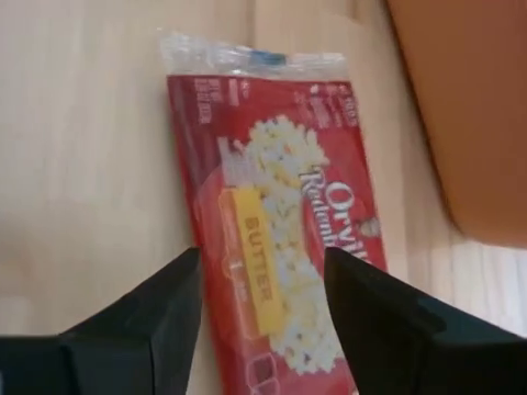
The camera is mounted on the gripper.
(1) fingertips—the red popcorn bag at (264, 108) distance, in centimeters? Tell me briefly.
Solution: Measured at the fingertips, my distance to the red popcorn bag at (264, 108) is 7.6 centimeters.
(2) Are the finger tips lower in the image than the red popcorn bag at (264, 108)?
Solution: Yes.
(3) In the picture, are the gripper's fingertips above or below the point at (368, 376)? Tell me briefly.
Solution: The gripper's fingertips appear above the point at (368, 376) in the picture.
